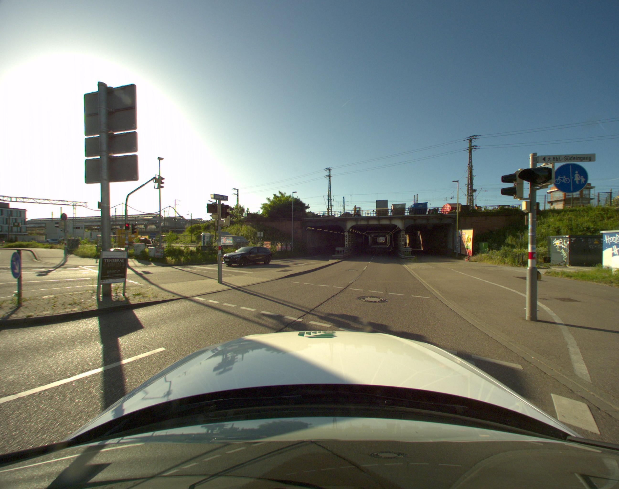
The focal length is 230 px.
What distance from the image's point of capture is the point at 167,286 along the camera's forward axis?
335 inches

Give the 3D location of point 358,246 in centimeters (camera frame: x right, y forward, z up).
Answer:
(967, 5059, -60)

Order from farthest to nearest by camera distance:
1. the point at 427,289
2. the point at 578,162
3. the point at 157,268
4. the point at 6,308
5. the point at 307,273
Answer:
the point at 157,268, the point at 307,273, the point at 427,289, the point at 6,308, the point at 578,162

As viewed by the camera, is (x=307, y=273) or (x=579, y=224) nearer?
(x=307, y=273)

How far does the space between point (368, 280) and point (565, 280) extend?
753 cm

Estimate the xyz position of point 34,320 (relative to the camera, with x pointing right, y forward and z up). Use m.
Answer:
(-5.51, 4.57, -1.51)

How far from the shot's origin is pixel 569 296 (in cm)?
644

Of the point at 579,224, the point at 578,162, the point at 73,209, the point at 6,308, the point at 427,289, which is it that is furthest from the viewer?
the point at 73,209

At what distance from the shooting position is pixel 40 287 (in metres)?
8.19

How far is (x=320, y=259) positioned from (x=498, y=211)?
2230cm

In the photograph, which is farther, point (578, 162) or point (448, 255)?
point (448, 255)

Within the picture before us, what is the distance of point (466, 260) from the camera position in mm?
21899

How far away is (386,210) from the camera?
3348 centimetres

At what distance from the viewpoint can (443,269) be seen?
48.3ft

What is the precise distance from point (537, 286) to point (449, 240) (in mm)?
26253

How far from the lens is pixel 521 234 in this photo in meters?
23.0

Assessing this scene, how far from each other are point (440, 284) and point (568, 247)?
1113cm

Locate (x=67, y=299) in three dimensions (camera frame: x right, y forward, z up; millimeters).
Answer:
(-6467, 6087, -1450)

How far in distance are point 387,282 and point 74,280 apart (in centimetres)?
1345

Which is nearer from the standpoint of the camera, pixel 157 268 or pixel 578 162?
pixel 578 162

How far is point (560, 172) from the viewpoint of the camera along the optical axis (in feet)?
15.2

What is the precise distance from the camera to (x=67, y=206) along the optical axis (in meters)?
25.7

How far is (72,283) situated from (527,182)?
575 inches
